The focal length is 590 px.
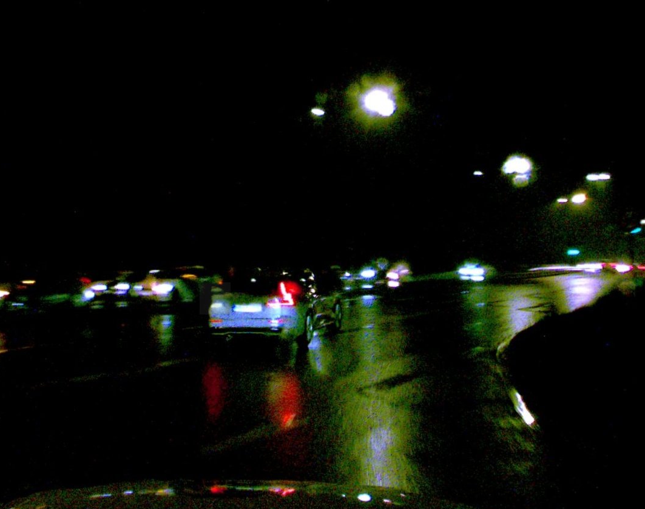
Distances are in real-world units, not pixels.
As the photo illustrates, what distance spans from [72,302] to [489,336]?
1283 cm

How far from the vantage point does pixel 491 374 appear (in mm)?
8434

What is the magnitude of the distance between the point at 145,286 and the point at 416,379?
15.9m

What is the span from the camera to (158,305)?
18747 millimetres

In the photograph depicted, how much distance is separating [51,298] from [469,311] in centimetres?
1267

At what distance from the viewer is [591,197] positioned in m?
19.0

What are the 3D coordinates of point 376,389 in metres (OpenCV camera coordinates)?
(0.61, 1.59, 7.24)

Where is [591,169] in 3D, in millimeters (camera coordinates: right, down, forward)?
(7638, -2431, 19067)

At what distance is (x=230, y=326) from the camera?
9.84 meters

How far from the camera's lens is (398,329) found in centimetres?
1331

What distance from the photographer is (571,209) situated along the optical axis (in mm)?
19221

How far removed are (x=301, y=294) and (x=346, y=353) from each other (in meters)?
1.45

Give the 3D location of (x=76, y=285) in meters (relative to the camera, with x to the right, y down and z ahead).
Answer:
(-8.10, 1.04, 18.34)

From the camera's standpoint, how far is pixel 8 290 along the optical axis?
16.3 meters

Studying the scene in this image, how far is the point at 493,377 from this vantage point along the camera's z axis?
27.2 feet

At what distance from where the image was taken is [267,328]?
9.70 meters

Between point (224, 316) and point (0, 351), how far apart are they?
398cm
